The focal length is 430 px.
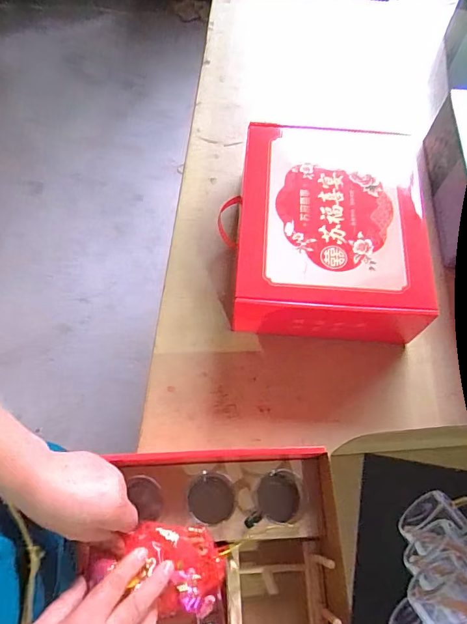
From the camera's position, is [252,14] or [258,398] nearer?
[258,398]

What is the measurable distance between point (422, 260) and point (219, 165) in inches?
16.71

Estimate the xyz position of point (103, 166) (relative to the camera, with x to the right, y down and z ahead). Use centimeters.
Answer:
(-50.3, -56.0, 165.3)

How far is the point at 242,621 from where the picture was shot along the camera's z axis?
53.1 centimetres

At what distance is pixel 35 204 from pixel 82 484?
154.5 cm

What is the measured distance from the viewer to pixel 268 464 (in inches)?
21.42

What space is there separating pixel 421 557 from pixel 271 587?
20.0 cm

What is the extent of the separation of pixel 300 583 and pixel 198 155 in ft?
2.402

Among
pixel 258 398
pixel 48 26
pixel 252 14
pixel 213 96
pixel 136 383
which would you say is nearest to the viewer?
pixel 258 398

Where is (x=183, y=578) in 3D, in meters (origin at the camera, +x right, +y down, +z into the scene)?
(-0.051, 0.270, 0.435)

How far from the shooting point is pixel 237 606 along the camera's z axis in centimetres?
51.2

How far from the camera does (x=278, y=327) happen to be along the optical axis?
0.658 m

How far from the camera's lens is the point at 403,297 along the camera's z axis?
0.584 metres

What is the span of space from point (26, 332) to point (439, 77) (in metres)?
1.338

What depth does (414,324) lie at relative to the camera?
2.000ft

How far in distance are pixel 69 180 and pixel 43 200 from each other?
12.7cm

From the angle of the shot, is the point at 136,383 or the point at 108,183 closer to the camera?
the point at 136,383

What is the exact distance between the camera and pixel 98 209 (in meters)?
1.624

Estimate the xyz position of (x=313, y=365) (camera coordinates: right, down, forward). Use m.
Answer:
(0.121, 0.082, 0.653)

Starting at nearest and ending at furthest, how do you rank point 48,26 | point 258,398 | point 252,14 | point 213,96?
point 258,398 → point 213,96 → point 252,14 → point 48,26

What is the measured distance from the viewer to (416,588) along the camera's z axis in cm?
43.3

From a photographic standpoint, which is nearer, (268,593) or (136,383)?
(268,593)

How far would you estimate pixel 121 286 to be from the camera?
4.928 ft
